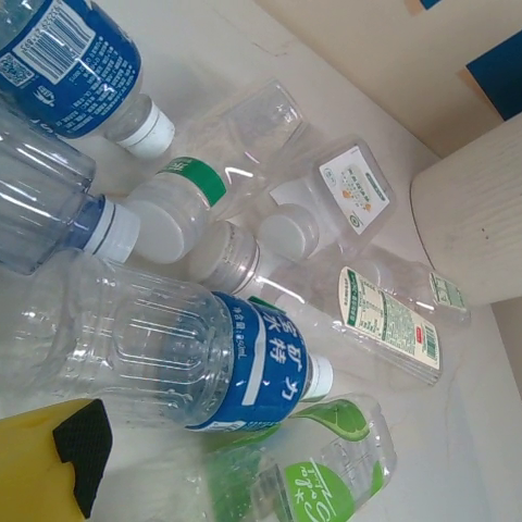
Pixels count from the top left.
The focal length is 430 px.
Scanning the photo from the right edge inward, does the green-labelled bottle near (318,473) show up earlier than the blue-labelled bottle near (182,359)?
Yes

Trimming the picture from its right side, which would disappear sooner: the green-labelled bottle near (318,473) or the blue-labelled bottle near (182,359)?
The green-labelled bottle

